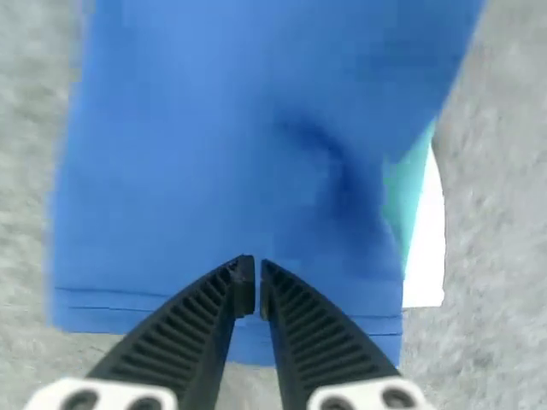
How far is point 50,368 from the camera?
23.6 centimetres

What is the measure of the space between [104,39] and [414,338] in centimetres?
24.9

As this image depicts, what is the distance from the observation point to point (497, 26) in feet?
0.713

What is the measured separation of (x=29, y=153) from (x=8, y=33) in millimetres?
62

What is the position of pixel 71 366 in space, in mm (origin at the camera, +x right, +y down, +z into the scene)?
(-129, 99, 237)

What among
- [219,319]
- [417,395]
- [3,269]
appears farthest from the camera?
[3,269]

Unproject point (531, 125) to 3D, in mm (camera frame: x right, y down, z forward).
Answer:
(148, -47, 230)

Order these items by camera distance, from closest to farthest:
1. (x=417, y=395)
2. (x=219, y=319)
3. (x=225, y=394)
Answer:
(x=417, y=395) < (x=219, y=319) < (x=225, y=394)

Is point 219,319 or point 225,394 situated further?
point 225,394

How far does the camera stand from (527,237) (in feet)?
0.801

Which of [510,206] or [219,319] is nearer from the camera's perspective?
[219,319]

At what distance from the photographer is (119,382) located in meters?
0.077

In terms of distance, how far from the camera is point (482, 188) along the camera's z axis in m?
0.235

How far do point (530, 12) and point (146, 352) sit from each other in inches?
10.17

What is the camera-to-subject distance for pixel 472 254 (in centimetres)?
24.4

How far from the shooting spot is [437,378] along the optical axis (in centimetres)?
26.1

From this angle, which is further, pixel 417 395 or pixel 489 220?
pixel 489 220

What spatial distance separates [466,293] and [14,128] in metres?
0.283

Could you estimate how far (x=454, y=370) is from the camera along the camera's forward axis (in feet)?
0.854

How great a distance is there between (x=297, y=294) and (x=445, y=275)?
0.543 ft

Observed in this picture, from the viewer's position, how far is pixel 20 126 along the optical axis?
8.14 inches

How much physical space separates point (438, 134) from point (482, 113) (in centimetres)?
2.8

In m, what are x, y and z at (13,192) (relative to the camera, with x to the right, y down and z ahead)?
(-0.149, -0.007, 0.213)
